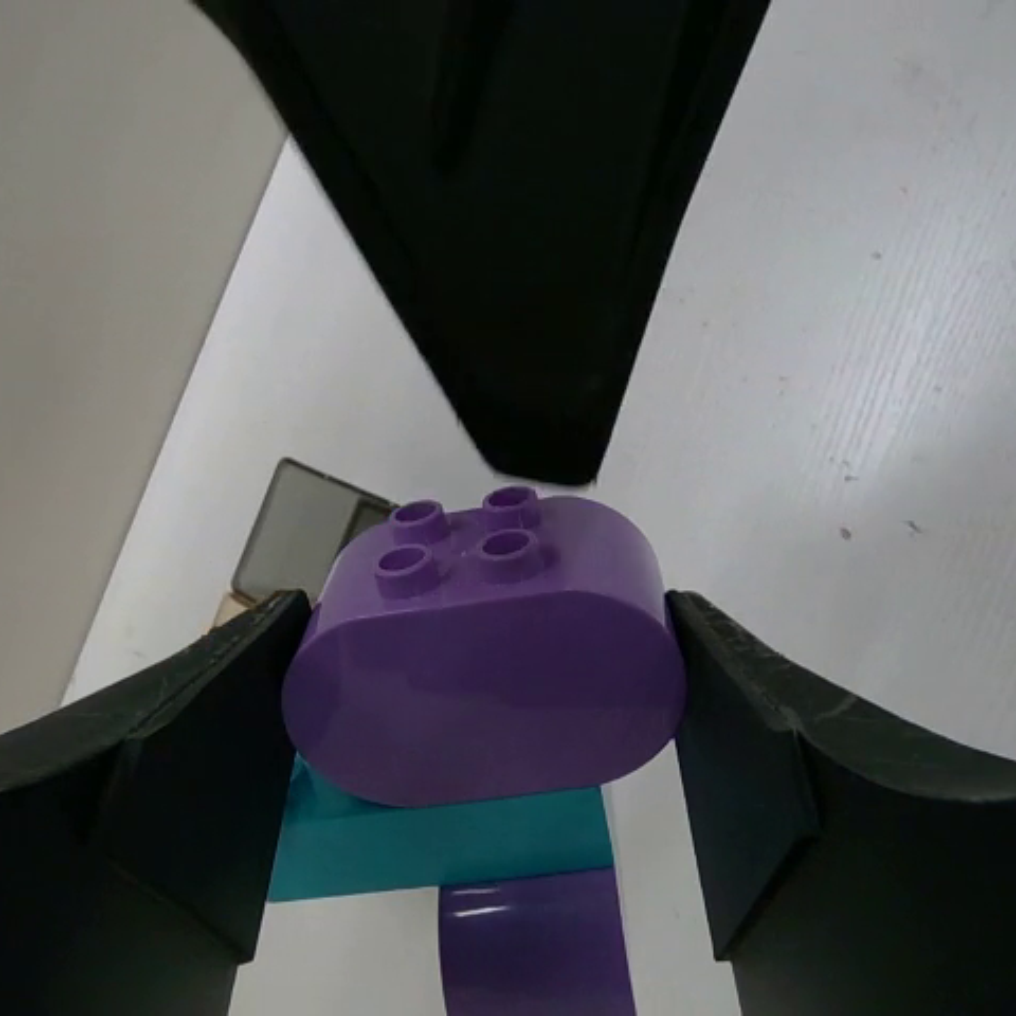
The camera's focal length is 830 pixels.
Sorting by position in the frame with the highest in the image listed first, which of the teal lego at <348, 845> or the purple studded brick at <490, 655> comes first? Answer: the purple studded brick
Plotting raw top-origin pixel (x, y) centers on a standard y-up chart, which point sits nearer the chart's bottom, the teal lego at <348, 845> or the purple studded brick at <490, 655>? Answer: the purple studded brick
